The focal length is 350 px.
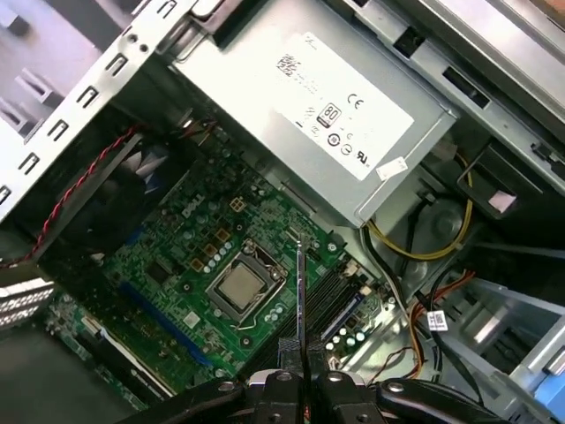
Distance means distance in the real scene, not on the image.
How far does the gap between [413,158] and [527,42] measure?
0.074 meters

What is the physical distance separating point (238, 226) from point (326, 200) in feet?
0.511

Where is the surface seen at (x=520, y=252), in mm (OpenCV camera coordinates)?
(176, 27, 255)

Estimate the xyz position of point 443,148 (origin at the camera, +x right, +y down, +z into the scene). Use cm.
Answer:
(11.6, -4.8, 24.8)

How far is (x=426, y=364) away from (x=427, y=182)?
0.571 ft

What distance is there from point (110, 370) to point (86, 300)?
4.01 inches

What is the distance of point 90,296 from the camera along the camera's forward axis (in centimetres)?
27.3

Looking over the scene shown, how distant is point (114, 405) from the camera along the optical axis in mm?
317

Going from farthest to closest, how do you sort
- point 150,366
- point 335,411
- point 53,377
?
point 53,377, point 150,366, point 335,411

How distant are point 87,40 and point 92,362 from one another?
30.8cm

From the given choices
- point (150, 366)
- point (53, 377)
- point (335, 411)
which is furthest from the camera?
point (53, 377)

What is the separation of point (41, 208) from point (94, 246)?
0.186 ft

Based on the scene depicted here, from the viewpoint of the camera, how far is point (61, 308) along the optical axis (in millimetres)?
331

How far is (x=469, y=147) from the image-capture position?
0.224m

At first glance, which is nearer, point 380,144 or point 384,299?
point 380,144

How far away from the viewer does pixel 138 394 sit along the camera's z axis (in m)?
0.324

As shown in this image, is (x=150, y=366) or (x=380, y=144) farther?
(x=150, y=366)

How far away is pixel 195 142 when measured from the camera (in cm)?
30.0

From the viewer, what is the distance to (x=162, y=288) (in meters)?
0.328

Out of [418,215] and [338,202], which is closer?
[338,202]

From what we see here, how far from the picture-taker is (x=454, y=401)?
9.5cm

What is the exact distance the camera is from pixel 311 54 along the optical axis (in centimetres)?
18.4

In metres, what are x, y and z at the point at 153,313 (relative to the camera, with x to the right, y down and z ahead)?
(-0.116, 0.089, 0.318)
